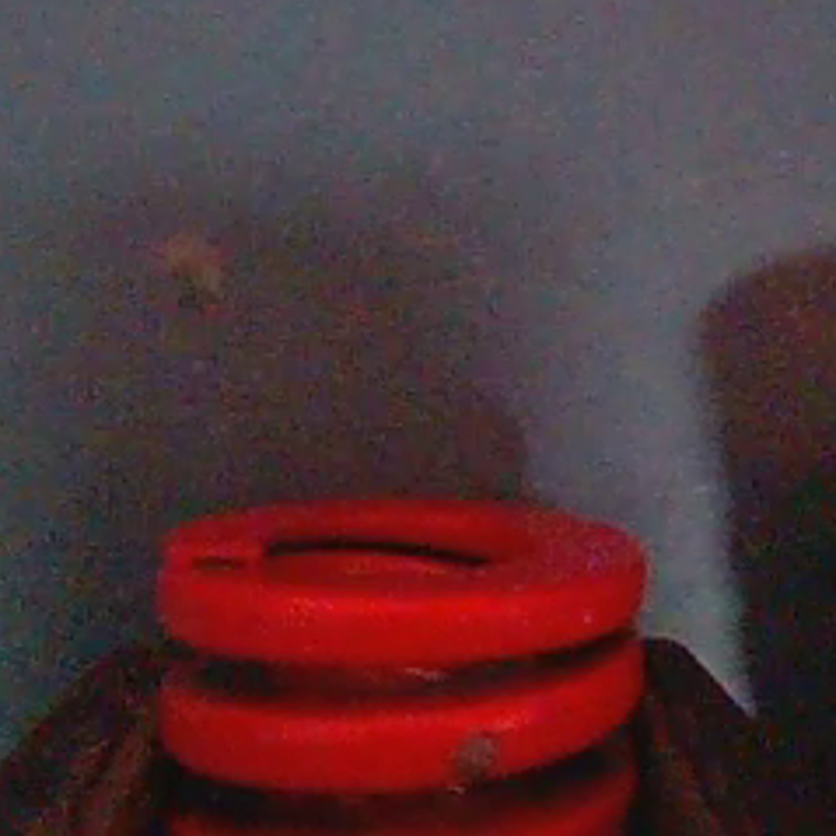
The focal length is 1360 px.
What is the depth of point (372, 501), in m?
0.09
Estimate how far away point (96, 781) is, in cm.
7.2
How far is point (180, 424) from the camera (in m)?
0.10
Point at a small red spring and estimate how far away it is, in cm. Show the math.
Location: (407, 683)
Opposite edges: (173, 794), (631, 794)
Size in pixels = 631 - 173 = 458 px
Real size ≈ 2.6 cm
Distance = focal length × real size / size in pixels = 1360 × 2.6 / 458 = 7.7 cm
